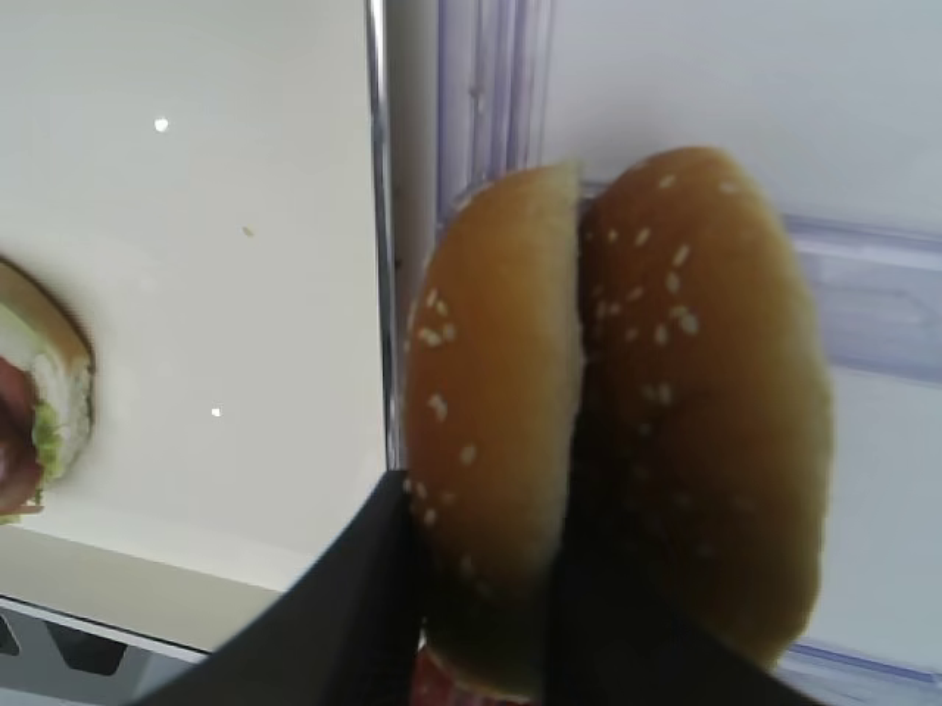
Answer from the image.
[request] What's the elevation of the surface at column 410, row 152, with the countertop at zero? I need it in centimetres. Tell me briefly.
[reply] It's 0.0 cm up.
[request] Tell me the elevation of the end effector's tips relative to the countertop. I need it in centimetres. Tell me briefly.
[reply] The tips are 7.2 cm up.
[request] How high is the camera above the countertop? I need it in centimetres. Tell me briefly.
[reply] The camera is at 15.4 cm.
